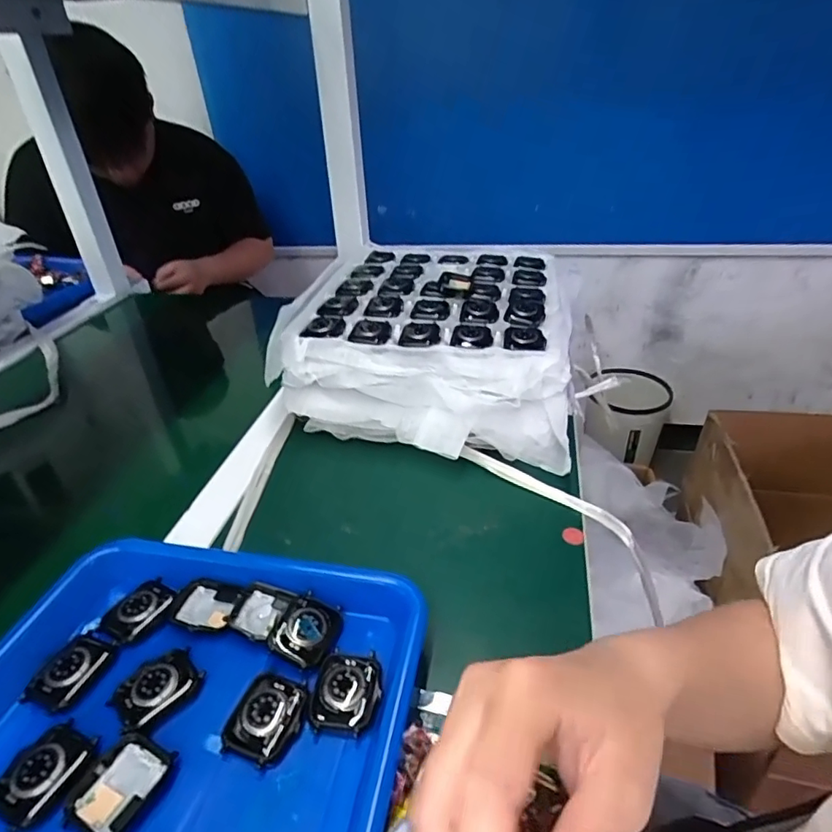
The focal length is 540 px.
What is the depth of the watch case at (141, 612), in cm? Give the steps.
Edge pixels: (111, 638), (166, 586)
Real size ≈ 5.0 cm
Apparent size = √((166 - 111)² + (638 - 586)²) = 76 px
Distance = focal length × real size / apparent size = 540 × 5.0 / 76 = 35.5 cm
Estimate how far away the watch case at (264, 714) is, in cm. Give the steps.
Edge pixels: (287, 678), (246, 759)
Real size ≈ 4.9 cm
Apparent size = √((287 - 246)² + (759 - 678)²) = 91 px
Distance = focal length × real size / apparent size = 540 × 4.9 / 91 = 29.1 cm
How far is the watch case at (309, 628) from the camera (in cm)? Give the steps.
Edge pixels: (324, 604), (289, 661)
Real size ≈ 4.2 cm
Apparent size = √((324 - 289)² + (661 - 604)²) = 67 px
Distance = focal length × real size / apparent size = 540 × 4.2 / 67 = 33.9 cm
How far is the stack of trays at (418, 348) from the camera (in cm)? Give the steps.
Edge pixels: (264, 367), (571, 367)
Real size ≈ 33.4 cm
Apparent size = 571 - 264 = 307 px
Distance = focal length × real size / apparent size = 540 × 33.4 / 307 = 58.7 cm
